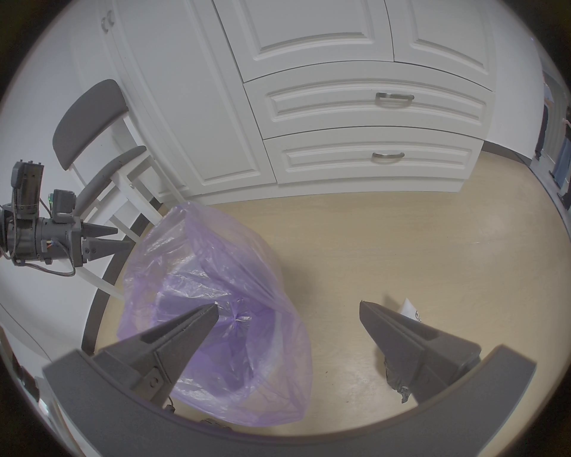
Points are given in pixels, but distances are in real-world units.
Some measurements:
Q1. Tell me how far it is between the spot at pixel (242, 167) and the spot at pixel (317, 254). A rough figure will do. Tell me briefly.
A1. Approximately 419 millimeters.

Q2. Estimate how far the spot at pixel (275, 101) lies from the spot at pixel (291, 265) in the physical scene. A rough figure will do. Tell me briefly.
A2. Around 474 millimeters.

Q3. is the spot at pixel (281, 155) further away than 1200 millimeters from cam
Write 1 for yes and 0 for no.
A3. 0

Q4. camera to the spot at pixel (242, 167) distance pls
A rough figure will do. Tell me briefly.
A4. 554 millimeters.

